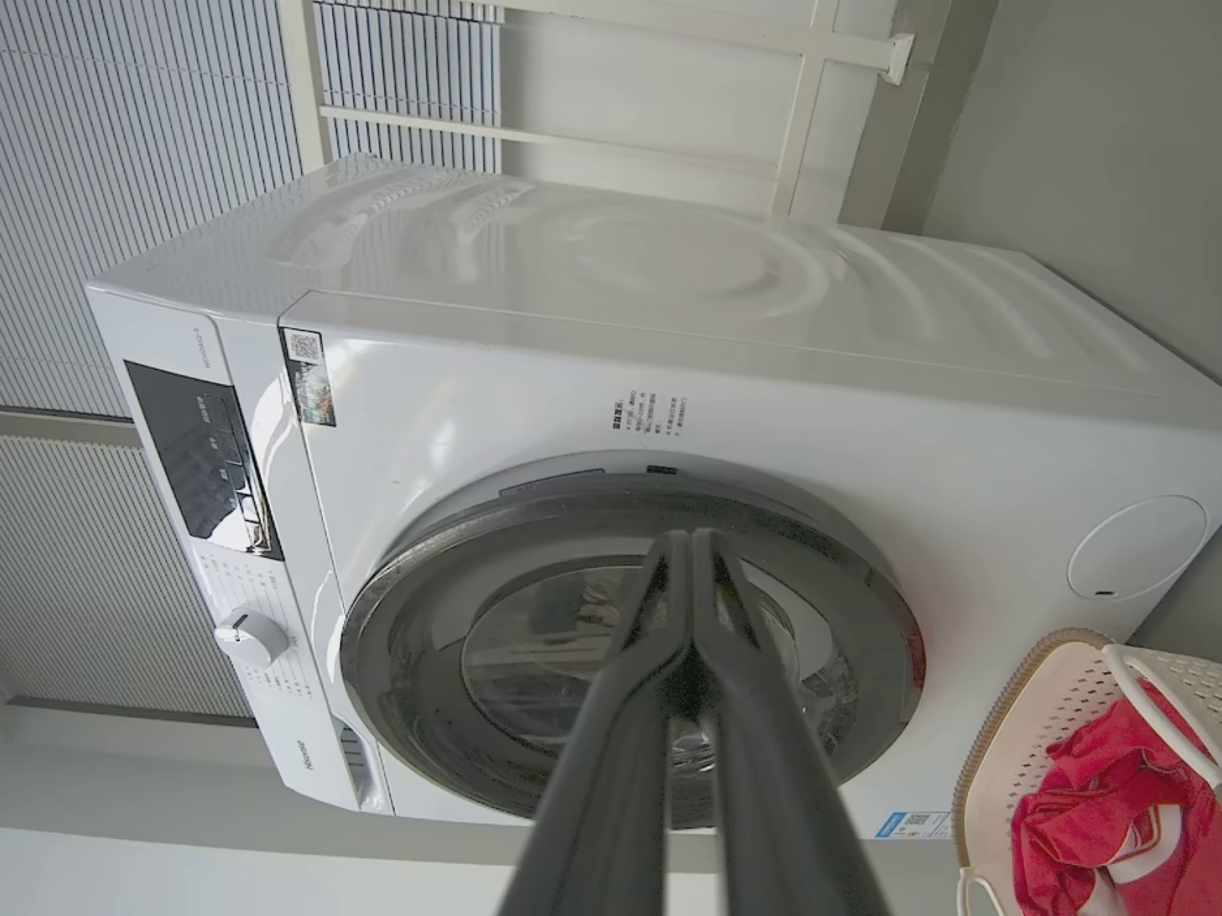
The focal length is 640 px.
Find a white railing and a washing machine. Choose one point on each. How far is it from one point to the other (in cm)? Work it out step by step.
White railing: at (808, 41), depth ≈ 110.8 cm
Washing machine: at (472, 373), depth ≈ 42.0 cm
Gap in the image plane ≈ 80.5 cm
Depth gap = 110.8 - 42.0 = 68.8 cm
Total distance = sqrt(gap in the image plane^2 + depth gap^2) = sqrt(80.5^2 + 68.8^2) = 105.9 cm
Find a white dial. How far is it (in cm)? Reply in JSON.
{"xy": [252, 637], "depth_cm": 54.5}
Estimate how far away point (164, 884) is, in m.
1.651
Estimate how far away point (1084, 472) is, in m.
0.469
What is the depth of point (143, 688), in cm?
201.2
